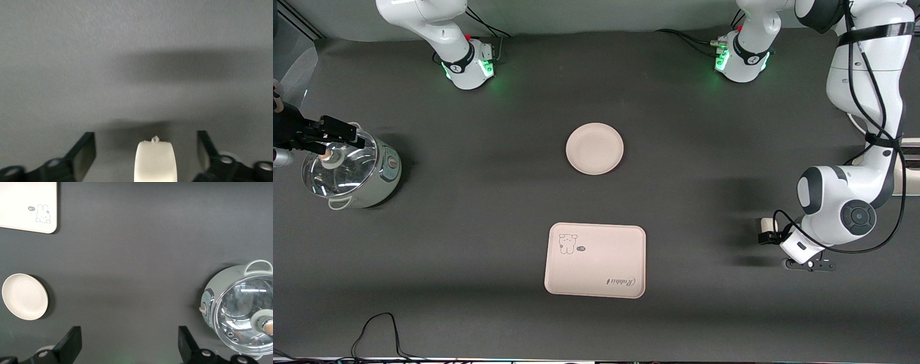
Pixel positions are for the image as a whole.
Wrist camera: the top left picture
- Can you tell how far the bun @ (x=155, y=165) is from the camera? Use millimeters. Number only.
= 138
- Estimate the sideways and vertical offset of the bun @ (x=155, y=165) from the gripper's line of sight. Use millimeters.
= 8 right, 3 down
